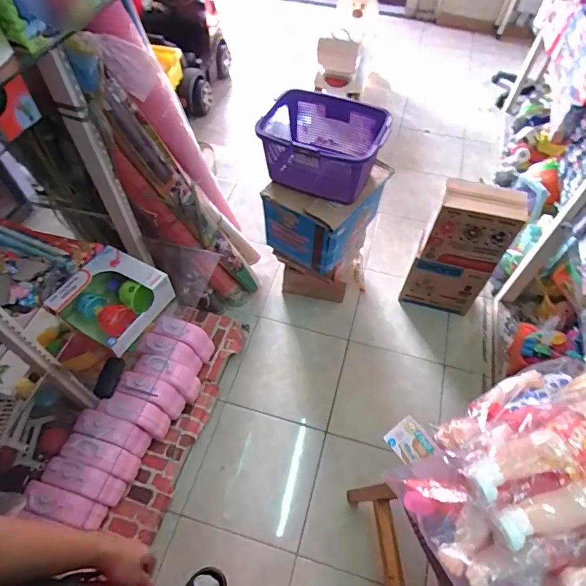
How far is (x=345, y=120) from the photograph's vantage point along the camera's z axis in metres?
1.36

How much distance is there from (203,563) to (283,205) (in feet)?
3.75

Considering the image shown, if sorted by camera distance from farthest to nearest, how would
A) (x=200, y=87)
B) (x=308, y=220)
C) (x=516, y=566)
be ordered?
(x=200, y=87), (x=308, y=220), (x=516, y=566)

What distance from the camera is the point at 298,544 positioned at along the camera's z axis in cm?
127.9

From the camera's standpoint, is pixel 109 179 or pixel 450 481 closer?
pixel 450 481

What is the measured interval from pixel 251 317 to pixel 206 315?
188mm

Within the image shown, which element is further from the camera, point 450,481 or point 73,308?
point 73,308

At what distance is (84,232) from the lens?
1.36 metres

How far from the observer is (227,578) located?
1.22 meters

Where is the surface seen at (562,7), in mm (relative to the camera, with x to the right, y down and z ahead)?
(1202, -1274, 1819)

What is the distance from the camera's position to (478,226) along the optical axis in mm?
1348

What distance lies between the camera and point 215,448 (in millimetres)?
1428

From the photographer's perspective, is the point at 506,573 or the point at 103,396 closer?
the point at 506,573

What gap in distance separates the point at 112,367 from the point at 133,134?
0.63m

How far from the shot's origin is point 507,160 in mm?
1894

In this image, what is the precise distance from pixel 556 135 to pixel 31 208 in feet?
7.18

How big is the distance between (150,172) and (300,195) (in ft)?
1.56

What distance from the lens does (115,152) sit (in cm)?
112.5

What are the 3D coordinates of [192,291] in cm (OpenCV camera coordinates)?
(-39.1, -0.7, 158.8)

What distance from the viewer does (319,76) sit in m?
2.19

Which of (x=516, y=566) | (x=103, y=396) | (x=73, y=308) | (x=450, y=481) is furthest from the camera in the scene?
(x=73, y=308)

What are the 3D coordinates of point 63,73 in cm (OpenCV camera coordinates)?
(-49.7, -47.4, 88.2)

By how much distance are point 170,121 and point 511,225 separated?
1.11m
